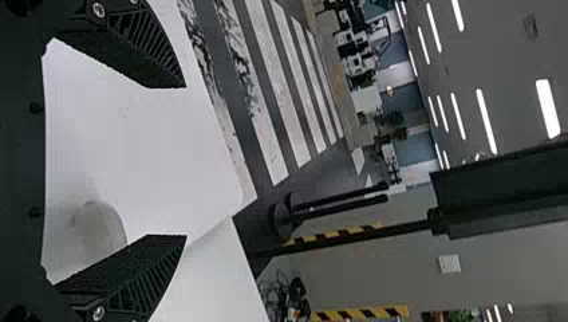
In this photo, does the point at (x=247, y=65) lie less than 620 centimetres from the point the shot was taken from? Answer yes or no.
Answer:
Yes
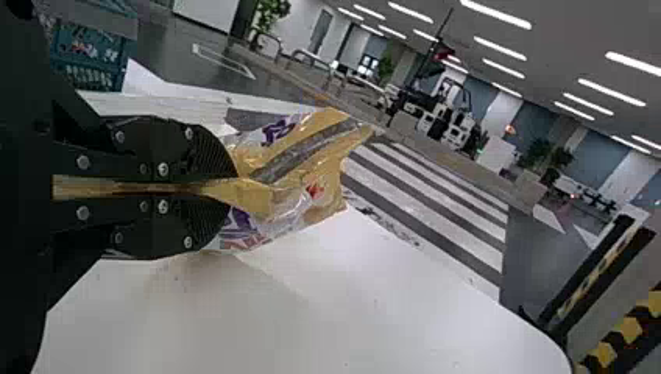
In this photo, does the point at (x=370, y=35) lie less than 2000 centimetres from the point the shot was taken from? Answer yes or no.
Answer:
Yes
